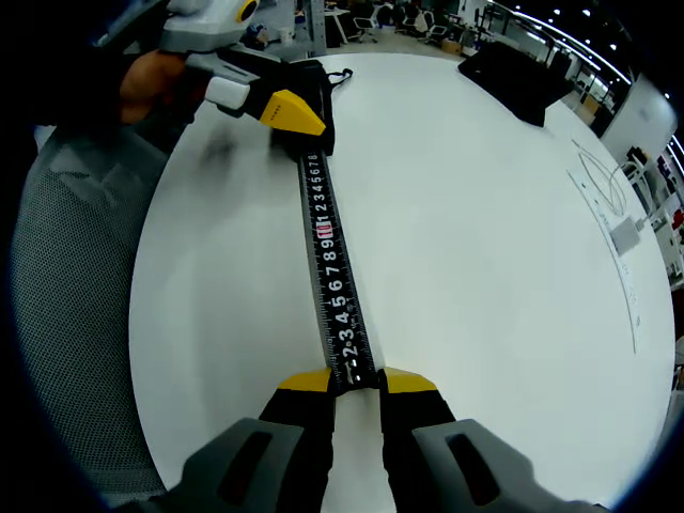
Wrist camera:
range delta point <501, 313> minus point <254, 410>:
0.8 inches.
range delta point <269, 145> minus point <508, 383>:
3.7 inches.
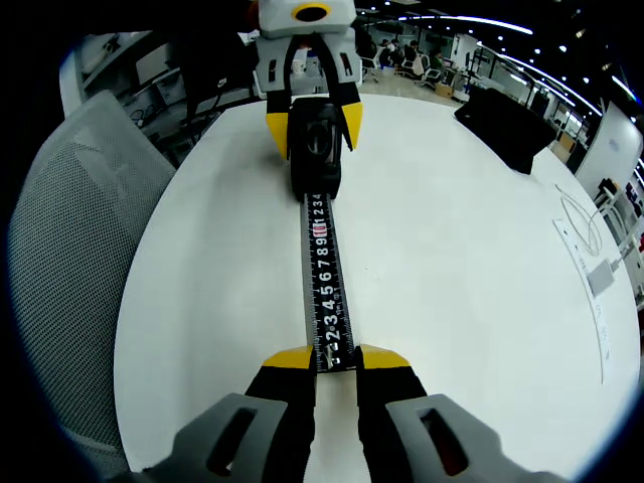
range delta point <286, 129> minus point <423, 339>:
1.7 inches.
range delta point <434, 210> minus point <185, 262>:
1.4 inches.
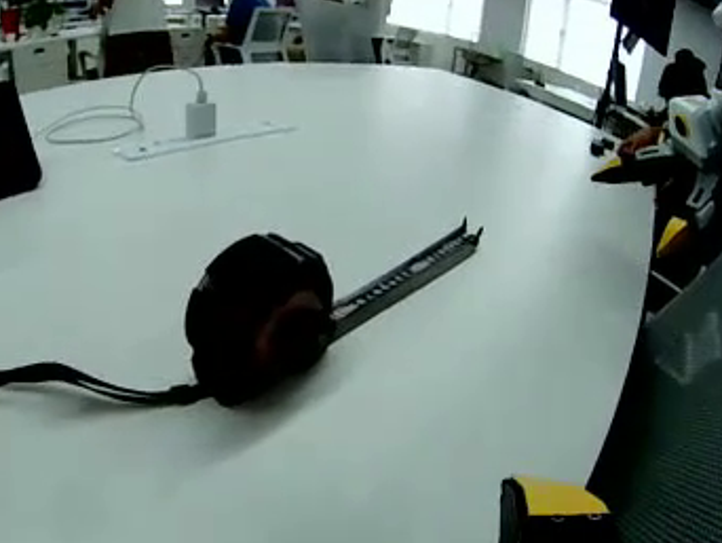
range delta point <134, 9> minus point <328, 174>:
74.2 inches.
range delta point <480, 267> minus point <370, 292>:
3.4 inches.
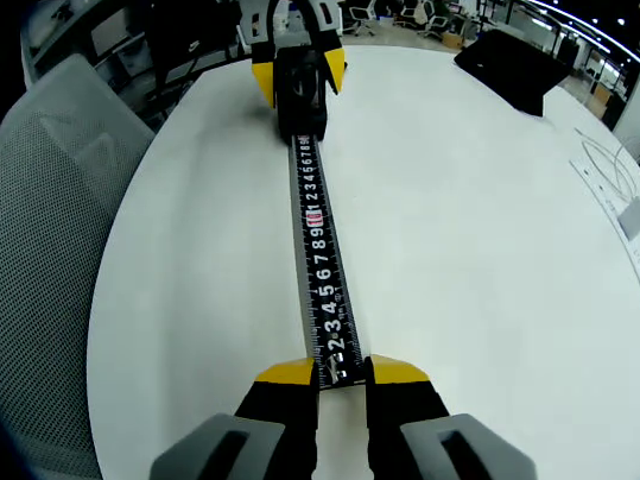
range delta point <492, 315> minus point <293, 379>:
1.8 inches.
range delta point <386, 119> minus point <299, 314>:
4.2 inches.
